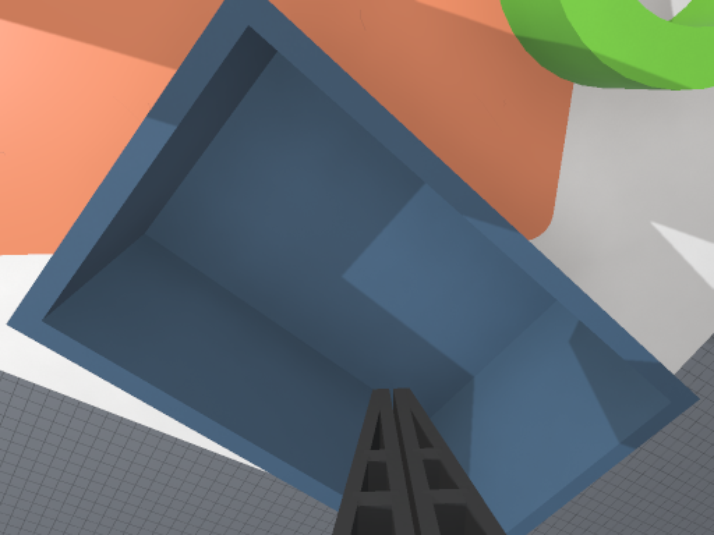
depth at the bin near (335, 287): 23.2 cm
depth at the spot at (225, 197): 21.2 cm
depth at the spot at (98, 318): 15.4 cm
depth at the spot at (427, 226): 22.3 cm
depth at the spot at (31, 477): 124.2 cm
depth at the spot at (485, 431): 22.6 cm
